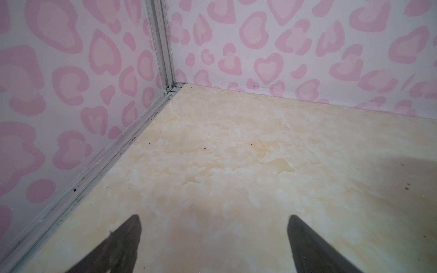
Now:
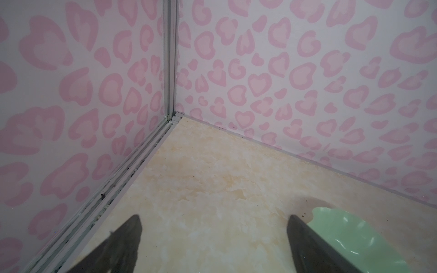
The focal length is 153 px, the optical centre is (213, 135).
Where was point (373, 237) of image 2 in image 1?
out of view
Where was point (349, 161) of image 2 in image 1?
out of view
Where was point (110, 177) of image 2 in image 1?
[91, 166]
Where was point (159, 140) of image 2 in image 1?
[155, 113]
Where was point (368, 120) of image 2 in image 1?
out of view
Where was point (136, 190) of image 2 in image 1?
[117, 176]
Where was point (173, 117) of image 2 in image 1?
[173, 88]
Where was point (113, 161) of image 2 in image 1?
[90, 143]
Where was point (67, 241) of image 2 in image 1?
[8, 267]
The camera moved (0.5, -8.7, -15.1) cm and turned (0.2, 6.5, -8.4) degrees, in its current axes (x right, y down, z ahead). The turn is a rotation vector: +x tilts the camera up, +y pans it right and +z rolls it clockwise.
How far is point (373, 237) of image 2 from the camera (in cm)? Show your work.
Match in image 1: out of view, so can't triangulate
Depth ≈ 34.4 cm
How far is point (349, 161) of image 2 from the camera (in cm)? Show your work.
Match in image 1: out of view, so can't triangulate
Depth ≈ 55.3 cm
